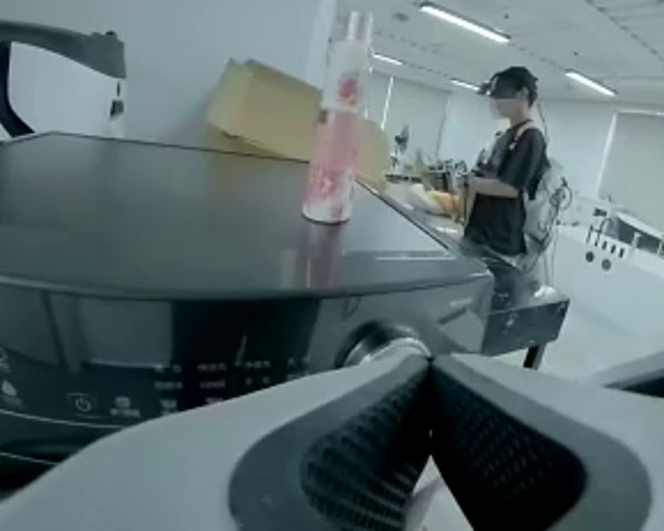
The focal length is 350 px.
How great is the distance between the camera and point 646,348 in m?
2.116

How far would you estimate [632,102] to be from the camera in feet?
12.283

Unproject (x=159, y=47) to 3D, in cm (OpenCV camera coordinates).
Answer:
(-75.0, -82.6, 122.4)

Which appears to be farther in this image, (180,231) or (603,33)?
(603,33)

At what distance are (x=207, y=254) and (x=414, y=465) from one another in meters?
0.190

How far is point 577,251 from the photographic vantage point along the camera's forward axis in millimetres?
2833

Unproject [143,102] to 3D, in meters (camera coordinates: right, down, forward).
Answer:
(-0.805, -0.617, 1.305)

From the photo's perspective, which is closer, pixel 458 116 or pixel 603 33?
pixel 603 33

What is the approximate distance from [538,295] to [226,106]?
3.445ft

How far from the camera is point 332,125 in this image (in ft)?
1.050

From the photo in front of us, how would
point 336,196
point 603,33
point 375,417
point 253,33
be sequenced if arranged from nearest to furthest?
point 375,417
point 336,196
point 253,33
point 603,33

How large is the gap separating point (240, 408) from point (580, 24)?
166.89 inches

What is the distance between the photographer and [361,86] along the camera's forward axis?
0.309 meters

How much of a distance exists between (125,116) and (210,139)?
0.741 metres

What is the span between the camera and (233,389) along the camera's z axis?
0.749ft

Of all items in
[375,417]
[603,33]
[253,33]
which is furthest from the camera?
[603,33]

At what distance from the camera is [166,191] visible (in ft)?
1.201

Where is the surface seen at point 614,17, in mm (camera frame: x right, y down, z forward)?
(2651, -2351, 2036)

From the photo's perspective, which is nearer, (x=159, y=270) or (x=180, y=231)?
(x=159, y=270)

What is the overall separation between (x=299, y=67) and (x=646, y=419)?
5.497 feet

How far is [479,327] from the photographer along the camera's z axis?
0.291 metres

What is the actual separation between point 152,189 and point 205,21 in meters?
1.296

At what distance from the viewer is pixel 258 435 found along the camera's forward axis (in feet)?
0.261
